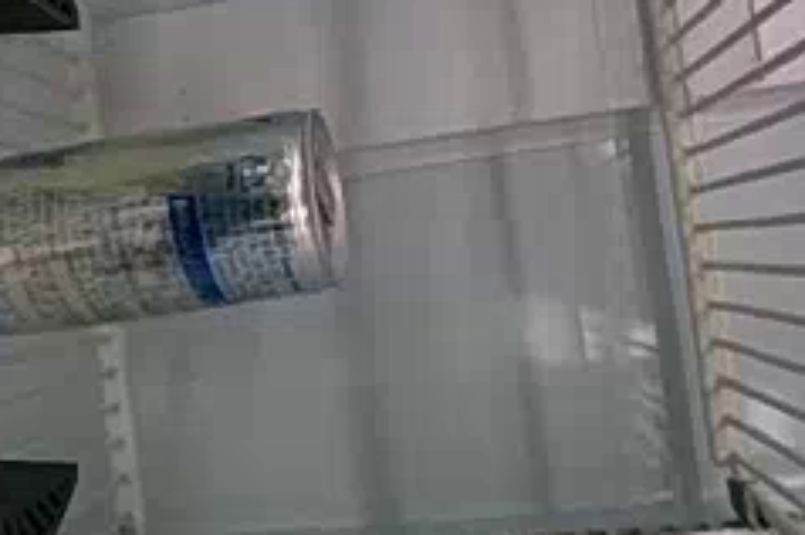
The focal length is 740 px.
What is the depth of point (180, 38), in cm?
37.0
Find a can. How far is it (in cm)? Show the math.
Location: (109, 231)
Opposite edges: (86, 142), (113, 319)
Size in the image = √((113 − 86)² + (319 − 142)²) = 179 px
Actual size ≈ 5.0 cm
Distance = focal length × actual size ÷ size in the image = 740 × 5.0 ÷ 179 = 20.7 cm
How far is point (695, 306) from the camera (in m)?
0.33
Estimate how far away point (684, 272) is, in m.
0.33
